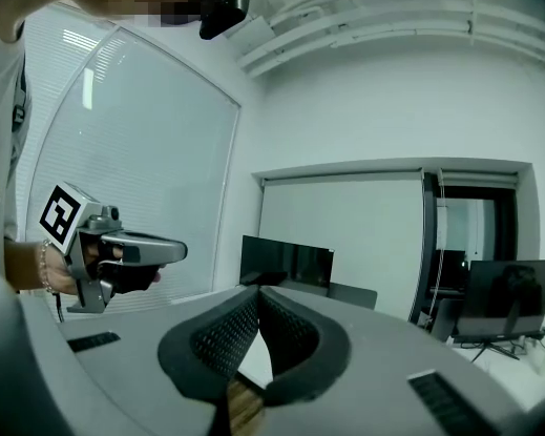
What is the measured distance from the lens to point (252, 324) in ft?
0.31

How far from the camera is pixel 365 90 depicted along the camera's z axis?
3.300 feet

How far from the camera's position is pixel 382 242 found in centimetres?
102.3

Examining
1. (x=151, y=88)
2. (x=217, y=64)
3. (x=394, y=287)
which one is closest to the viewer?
(x=151, y=88)

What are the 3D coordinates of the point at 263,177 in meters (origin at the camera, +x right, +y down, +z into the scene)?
(-0.092, -0.411, 1.552)

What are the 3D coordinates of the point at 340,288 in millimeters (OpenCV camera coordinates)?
(424, 437, 921)

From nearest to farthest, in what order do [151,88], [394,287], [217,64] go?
[151,88] → [394,287] → [217,64]

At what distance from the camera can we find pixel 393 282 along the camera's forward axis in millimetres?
951

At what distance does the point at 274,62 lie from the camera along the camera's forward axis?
1236mm

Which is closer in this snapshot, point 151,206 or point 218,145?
point 151,206

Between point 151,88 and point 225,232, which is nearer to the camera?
point 151,88

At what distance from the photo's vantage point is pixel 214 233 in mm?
1243

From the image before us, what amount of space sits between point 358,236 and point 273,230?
0.74m

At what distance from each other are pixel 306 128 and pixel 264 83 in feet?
3.27

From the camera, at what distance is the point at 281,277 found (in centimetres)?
102.9

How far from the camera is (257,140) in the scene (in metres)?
1.54

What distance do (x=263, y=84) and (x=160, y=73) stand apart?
1.27 meters

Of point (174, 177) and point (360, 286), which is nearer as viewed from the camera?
point (174, 177)

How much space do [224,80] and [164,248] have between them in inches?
67.27

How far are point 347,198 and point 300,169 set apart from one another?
44.2cm

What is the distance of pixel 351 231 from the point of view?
45.14 inches

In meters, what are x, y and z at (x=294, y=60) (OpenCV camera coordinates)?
(0.324, -1.947, 1.448)

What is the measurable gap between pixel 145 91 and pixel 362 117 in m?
1.58
